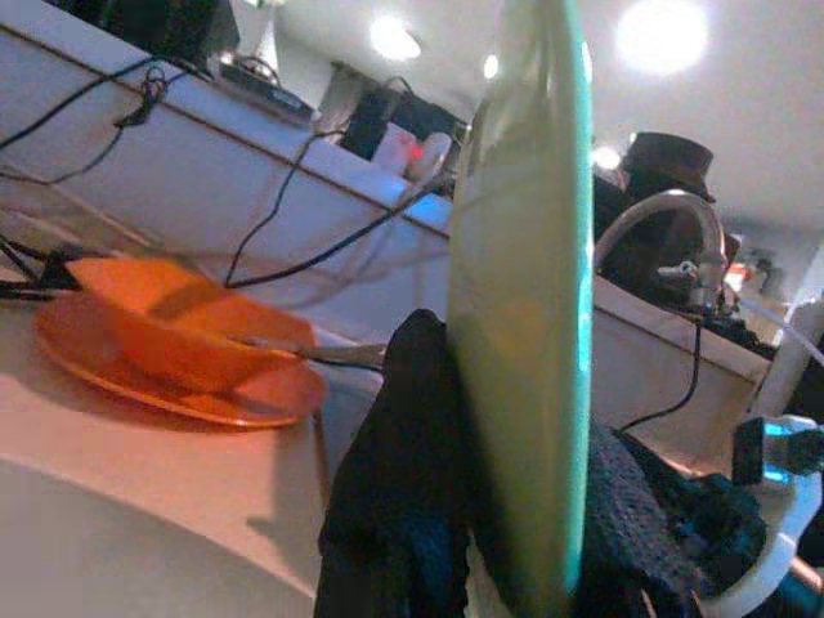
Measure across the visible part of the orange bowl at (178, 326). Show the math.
Real size ≈ 13.7 cm
Edge pixels: (81, 284), (276, 369)
Size in pixels = sqrt((276 - 81)^2 + (369 - 284)^2) = 213 px
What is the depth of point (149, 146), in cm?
53.6
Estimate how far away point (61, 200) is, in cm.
52.2
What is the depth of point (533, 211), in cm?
6.3
